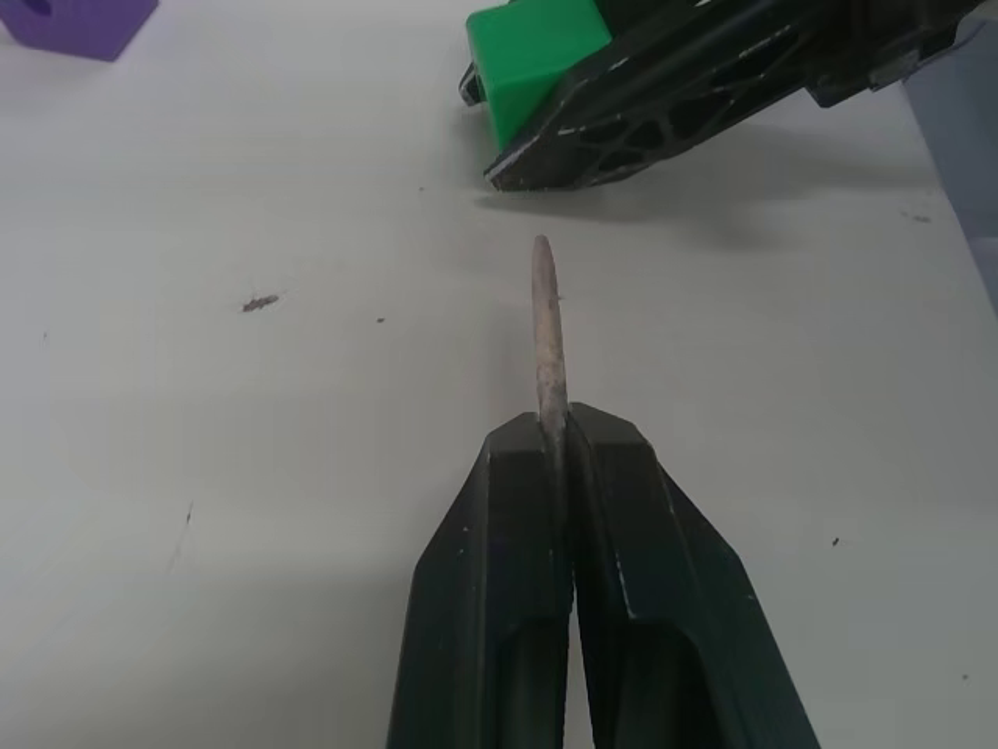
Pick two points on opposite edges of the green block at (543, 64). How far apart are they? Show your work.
Physical size ≈ 2.4 cm
Endpoints: (481, 82), (598, 49)
Size in the image = √((598 − 481)² + (82 − 49)²) = 122 px
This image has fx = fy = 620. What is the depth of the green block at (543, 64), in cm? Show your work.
Depth = focal length × physical size / size in the image = 620 × 2.4 / 122 = 12.2 cm
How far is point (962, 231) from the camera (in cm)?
14.7
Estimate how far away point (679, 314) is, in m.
0.13
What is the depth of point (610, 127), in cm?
12.1
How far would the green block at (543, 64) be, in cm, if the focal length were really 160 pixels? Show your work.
Depth = focal length × physical size / size in the image = 160 × 2.4 / 122 = 3.1 cm
